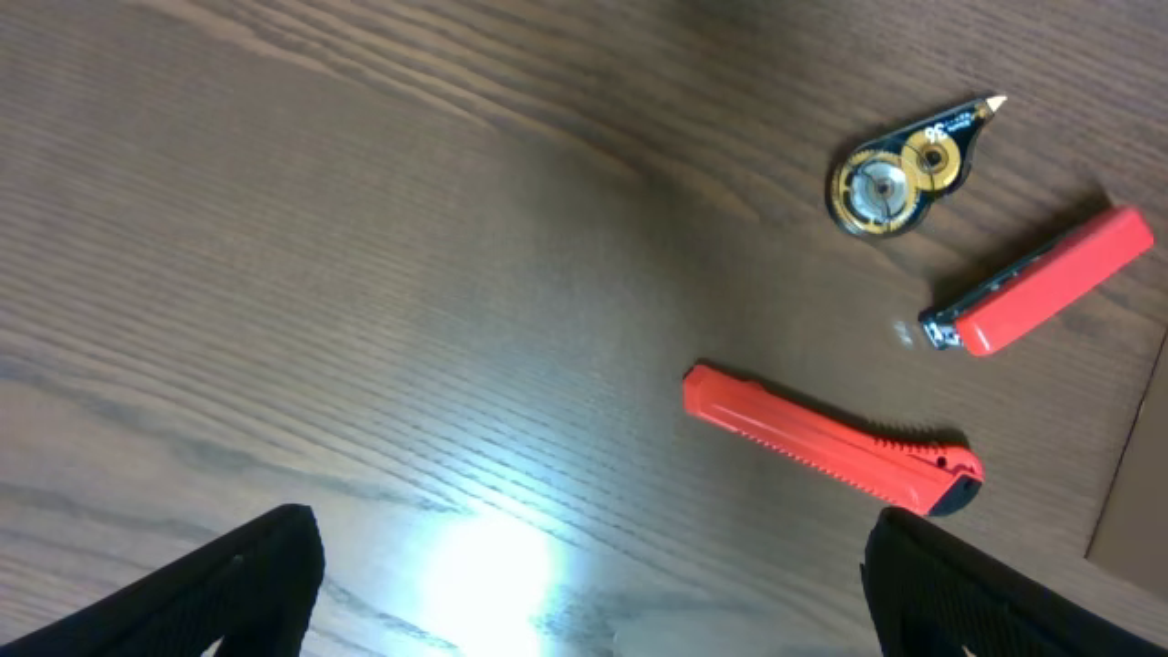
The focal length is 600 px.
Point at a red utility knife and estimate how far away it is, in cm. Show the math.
Location: (926, 477)
Edge pixels: (684, 399), (976, 491)
Size in pixels = sqrt((976 - 684)^2 + (491 - 399)^2) = 306 px
True size: about 14.5 cm
Depth = focal length * true size / size in pixels = 600 * 14.5 / 306 = 28.4 cm
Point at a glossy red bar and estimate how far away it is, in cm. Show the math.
Location: (1114, 238)
Edge pixels: (1039, 260), (1068, 302)
Size in pixels = sqrt((1068 - 1039)^2 + (302 - 260)^2) = 51 px
True size: about 2.2 cm
Depth = focal length * true size / size in pixels = 600 * 2.2 / 51 = 25.9 cm
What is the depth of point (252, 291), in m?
0.290
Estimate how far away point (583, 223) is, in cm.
29.1
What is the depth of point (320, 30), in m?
0.289
